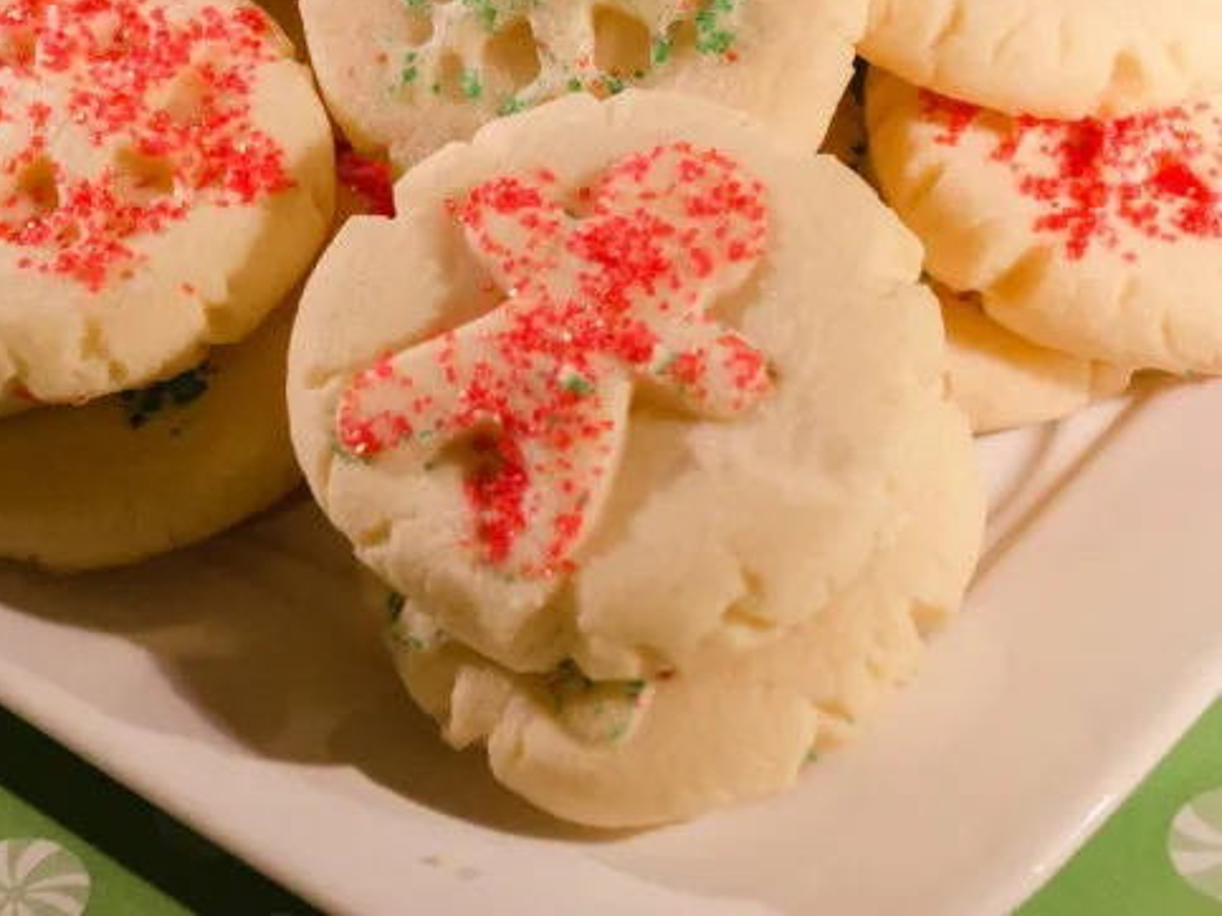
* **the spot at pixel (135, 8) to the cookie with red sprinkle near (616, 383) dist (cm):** 8
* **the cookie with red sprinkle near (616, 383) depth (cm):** 30
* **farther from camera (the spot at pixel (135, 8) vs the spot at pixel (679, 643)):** spot at pixel (135, 8)
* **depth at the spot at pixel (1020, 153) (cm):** 34
